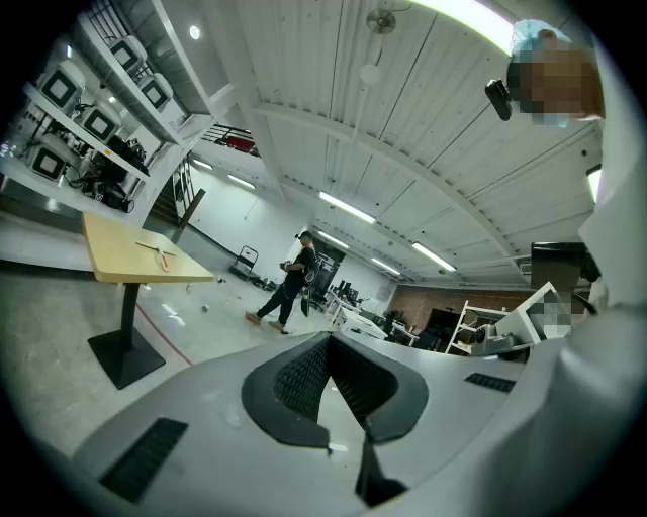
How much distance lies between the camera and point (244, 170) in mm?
4193

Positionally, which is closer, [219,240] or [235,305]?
[235,305]

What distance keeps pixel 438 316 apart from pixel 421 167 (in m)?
3.970

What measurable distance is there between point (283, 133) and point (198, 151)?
4141mm

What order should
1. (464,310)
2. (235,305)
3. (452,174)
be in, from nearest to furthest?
(452,174)
(235,305)
(464,310)

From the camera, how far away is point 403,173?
1902mm

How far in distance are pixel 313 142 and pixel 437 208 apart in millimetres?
2302

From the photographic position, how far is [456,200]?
1.599m

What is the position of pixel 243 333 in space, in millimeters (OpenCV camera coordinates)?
(-975, 868, 1568)

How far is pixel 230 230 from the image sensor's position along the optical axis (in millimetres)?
4494

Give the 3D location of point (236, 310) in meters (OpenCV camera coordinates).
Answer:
(-1.321, 0.743, 1.997)

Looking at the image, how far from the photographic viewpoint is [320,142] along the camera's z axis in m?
2.110

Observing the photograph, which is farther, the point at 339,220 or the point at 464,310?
the point at 339,220

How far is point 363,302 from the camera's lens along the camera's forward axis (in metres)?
4.237

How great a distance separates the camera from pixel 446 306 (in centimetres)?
366.0

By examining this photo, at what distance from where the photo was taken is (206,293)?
1.887 meters

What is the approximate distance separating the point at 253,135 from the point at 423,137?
2720 millimetres

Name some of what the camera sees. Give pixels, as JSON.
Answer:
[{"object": "squeegee", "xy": [163, 261]}]
